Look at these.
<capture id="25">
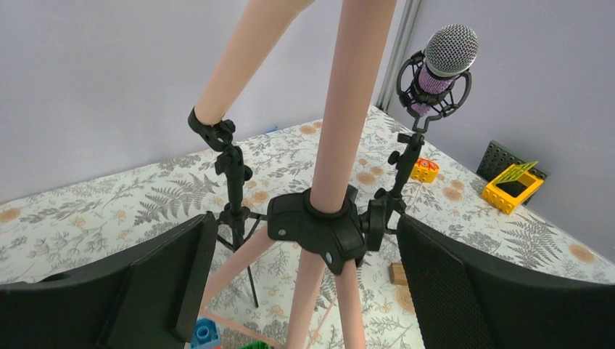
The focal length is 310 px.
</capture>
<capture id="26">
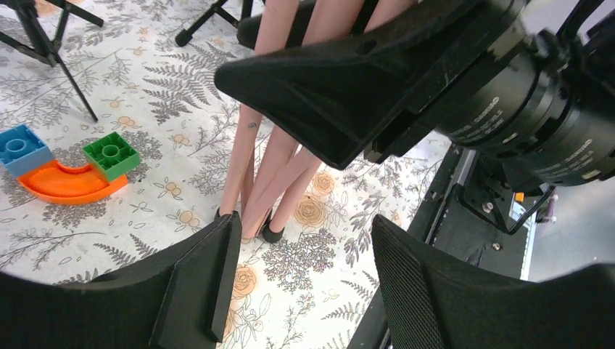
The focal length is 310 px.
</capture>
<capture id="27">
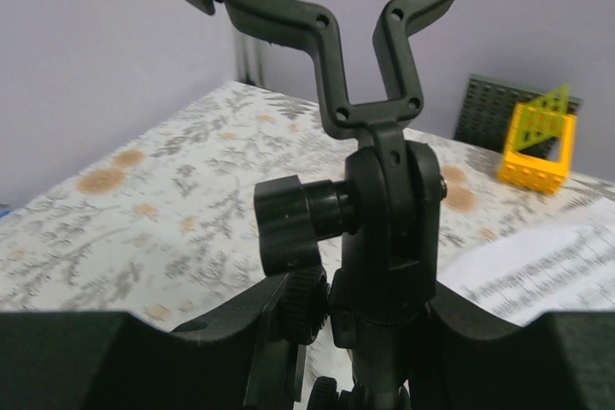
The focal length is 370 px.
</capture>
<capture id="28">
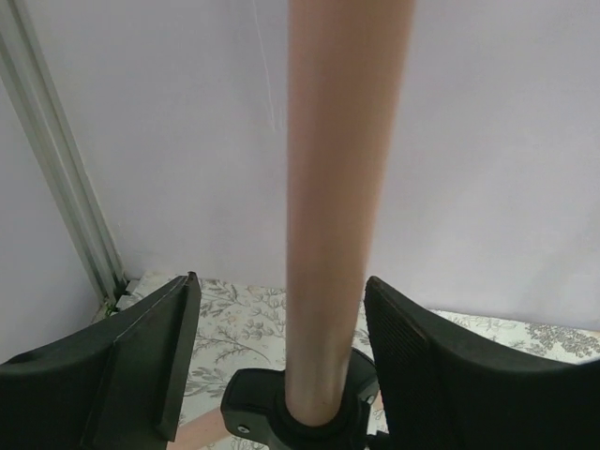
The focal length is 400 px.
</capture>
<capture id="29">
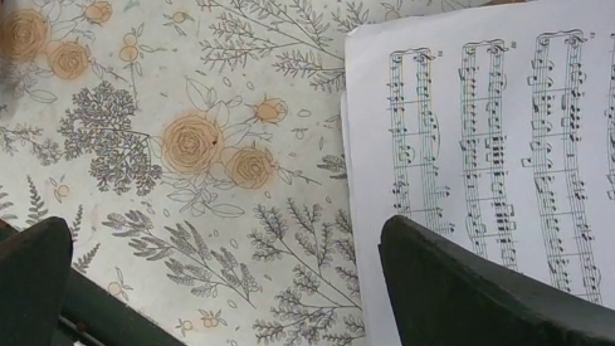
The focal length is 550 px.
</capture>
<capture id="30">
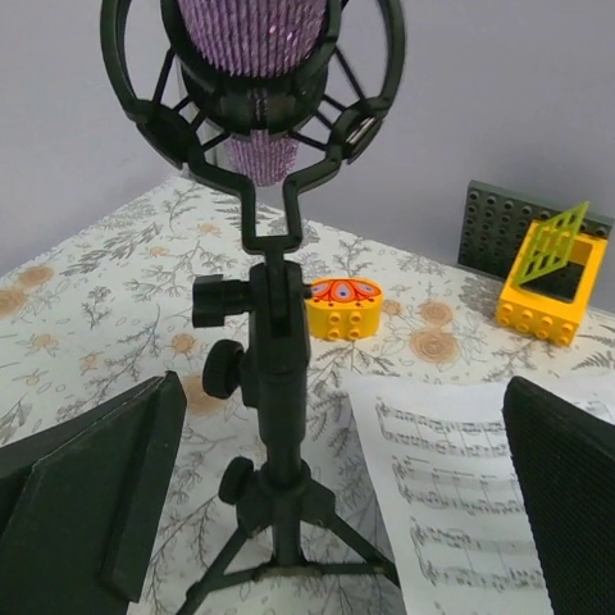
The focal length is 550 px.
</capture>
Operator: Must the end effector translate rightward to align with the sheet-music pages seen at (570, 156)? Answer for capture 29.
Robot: yes
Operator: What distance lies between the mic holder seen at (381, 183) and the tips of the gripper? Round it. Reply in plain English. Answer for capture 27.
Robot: Estimated at 7 centimetres.
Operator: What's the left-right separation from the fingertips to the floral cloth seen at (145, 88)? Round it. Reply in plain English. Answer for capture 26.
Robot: For the floral cloth seen at (145, 88): 19 centimetres left.
